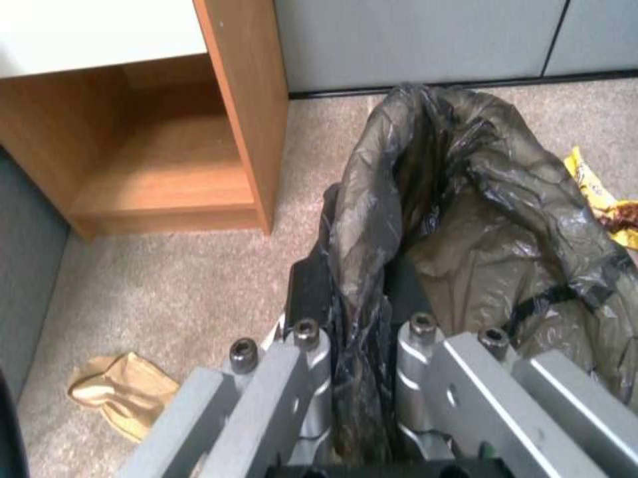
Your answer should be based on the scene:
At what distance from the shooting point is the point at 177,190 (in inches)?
24.26

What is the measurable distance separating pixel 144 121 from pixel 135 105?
6.7 cm

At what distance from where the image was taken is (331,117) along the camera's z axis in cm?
76.6

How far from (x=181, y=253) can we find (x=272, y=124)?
0.261 meters

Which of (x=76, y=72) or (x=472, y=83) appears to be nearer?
(x=76, y=72)

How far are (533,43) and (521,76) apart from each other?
60 mm

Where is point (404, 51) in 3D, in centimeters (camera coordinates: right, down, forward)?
(19.1, -31.3, 70.7)

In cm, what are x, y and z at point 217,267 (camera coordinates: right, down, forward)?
(-18.5, 3.6, 60.6)

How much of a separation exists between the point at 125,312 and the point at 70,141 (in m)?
0.280

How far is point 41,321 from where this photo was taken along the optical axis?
0.593 metres

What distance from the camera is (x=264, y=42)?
1.982ft

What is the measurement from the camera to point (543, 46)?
669 millimetres

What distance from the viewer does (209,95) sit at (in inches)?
29.50

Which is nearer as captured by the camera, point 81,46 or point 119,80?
point 81,46

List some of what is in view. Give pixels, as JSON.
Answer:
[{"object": "dark liner bag", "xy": [465, 220]}]

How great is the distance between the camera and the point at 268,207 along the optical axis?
61.8 cm

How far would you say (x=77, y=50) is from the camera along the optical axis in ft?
1.354

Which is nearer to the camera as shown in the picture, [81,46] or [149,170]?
[81,46]
